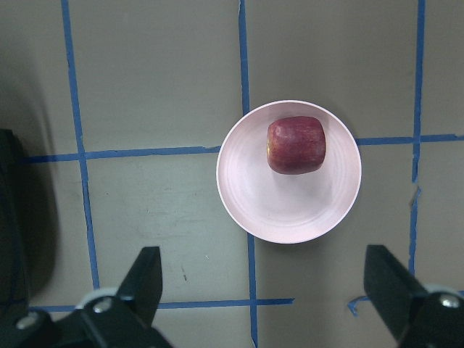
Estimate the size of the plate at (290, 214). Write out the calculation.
Real size ≈ 19.6 cm
Opposite edges: (216, 171), (361, 171)
Apparent size = 361 - 216 = 145 px
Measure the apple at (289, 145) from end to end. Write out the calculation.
Real size ≈ 7.1 cm
Opposite edges: (267, 145), (326, 145)
Apparent size = 326 - 267 = 59 px
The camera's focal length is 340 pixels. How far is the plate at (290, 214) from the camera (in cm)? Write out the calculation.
Depth = focal length × real size / apparent size = 340 × 19.6 / 145 = 46.0 cm
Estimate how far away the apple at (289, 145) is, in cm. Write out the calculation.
Depth = focal length × real size / apparent size = 340 × 7.1 / 59 = 40.9 cm
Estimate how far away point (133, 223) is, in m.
0.501
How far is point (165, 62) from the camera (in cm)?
46.5
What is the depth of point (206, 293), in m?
0.517
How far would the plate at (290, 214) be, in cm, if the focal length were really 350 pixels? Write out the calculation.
Depth = focal length × real size / apparent size = 350 × 19.6 / 145 = 47.3 cm
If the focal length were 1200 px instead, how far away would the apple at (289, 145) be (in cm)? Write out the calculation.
Depth = focal length × real size / apparent size = 1200 × 7.1 / 59 = 144.4 cm
